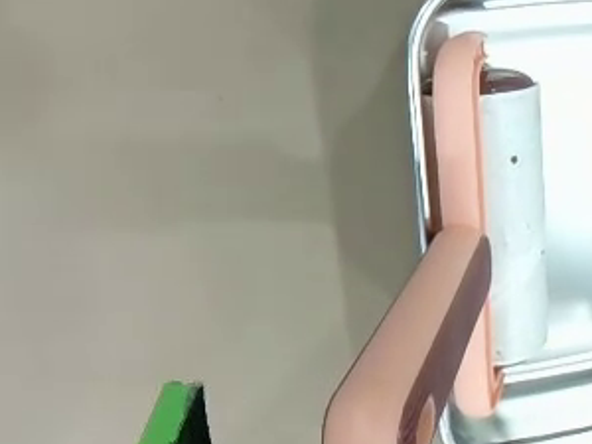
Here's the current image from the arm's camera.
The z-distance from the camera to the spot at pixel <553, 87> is 26.3 cm.
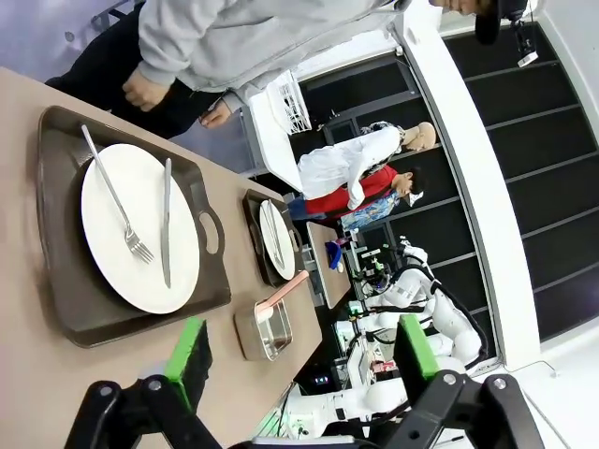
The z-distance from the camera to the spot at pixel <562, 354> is 319.9 cm.
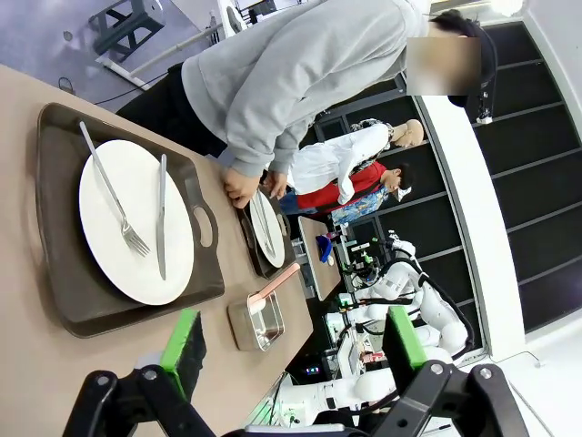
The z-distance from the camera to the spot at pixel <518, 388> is 271.4 cm.
